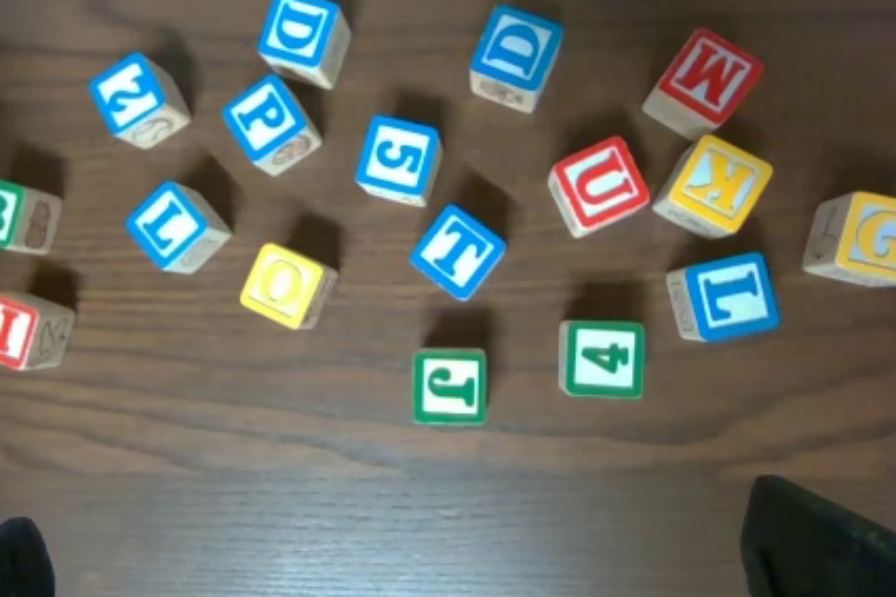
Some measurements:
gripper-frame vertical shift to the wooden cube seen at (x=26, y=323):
Down: 0.07 metres.
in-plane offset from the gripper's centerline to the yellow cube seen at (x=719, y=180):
Right: 0.14 metres, then up: 0.00 metres.
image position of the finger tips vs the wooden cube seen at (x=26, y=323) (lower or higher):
Lower.
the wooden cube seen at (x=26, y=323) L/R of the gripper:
Left.
